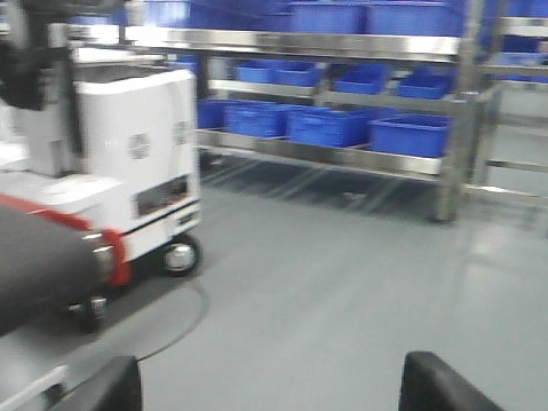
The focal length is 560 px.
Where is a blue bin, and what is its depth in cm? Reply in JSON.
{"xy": [407, 134], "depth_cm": 272.5}
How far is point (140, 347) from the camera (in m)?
1.891
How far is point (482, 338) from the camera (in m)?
1.945
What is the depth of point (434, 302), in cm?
216.4
